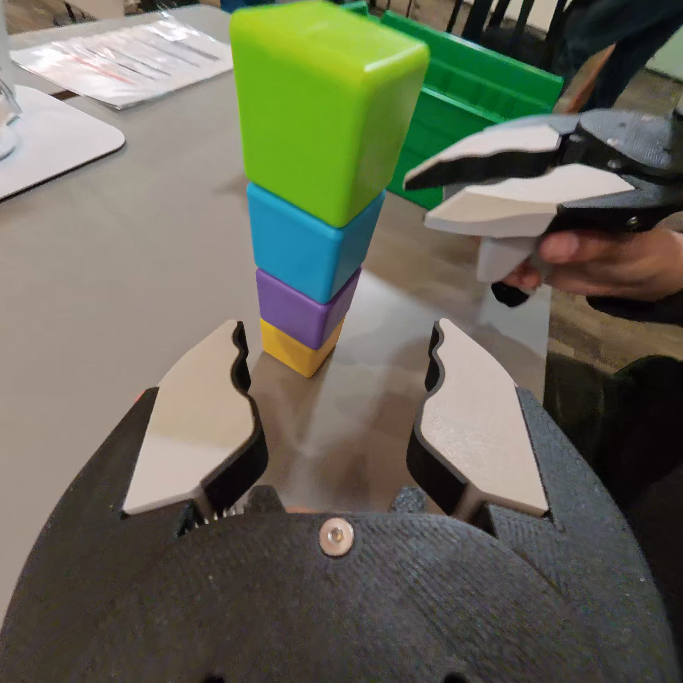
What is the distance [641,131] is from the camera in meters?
0.153

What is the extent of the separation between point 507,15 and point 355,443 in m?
7.298

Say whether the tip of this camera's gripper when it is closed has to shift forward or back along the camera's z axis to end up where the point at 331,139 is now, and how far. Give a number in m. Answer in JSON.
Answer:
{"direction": "back", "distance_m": 0.067}

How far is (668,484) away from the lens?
0.200 meters

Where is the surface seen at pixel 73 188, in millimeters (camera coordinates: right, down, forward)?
(-244, -140, 261)

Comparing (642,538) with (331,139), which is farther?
(642,538)

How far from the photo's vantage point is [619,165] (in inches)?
5.64

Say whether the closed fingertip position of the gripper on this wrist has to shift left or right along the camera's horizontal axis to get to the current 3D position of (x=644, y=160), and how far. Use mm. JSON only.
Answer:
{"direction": "right", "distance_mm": 148}

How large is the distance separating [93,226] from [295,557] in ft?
1.020

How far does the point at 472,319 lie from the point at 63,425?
303 millimetres

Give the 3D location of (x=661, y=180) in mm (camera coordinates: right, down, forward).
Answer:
(152, -76, 136)

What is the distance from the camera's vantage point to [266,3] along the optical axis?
217.7 cm

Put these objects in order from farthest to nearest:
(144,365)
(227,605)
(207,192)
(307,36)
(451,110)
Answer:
(207,192) → (451,110) → (144,365) → (307,36) → (227,605)

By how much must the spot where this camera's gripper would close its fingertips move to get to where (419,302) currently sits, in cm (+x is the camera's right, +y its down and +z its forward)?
(7.2, -2.6, 11.6)

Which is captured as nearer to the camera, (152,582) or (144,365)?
(152,582)

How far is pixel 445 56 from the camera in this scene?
377 millimetres

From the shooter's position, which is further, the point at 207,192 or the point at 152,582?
the point at 207,192

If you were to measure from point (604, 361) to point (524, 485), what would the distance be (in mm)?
1597

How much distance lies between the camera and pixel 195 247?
250 millimetres

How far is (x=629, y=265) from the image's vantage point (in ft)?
0.602

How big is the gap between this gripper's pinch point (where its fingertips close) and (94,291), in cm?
19.5

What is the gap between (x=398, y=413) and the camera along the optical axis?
7.97 inches

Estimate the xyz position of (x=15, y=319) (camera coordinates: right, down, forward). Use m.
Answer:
(-0.217, -0.015, 0.191)

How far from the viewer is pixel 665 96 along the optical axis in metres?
3.697

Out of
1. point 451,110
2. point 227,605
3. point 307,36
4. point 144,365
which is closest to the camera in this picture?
point 227,605

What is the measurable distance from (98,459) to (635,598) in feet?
0.351
